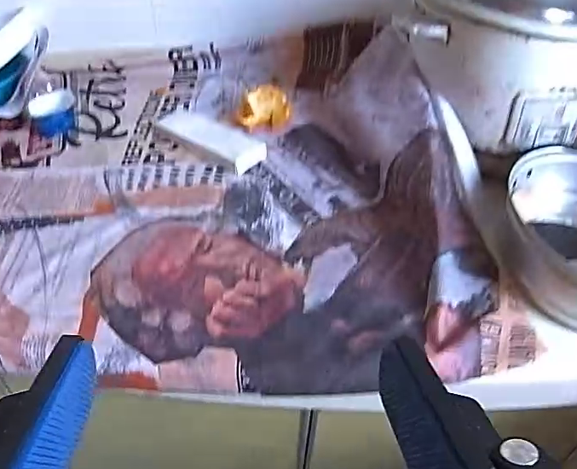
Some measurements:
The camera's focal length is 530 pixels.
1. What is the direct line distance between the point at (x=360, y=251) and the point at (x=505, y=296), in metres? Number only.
0.149
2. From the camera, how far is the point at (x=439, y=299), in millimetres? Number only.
447
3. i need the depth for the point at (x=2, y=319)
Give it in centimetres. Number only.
43.7
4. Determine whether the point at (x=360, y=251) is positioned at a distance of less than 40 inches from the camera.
yes
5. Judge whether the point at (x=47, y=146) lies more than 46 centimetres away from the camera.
yes
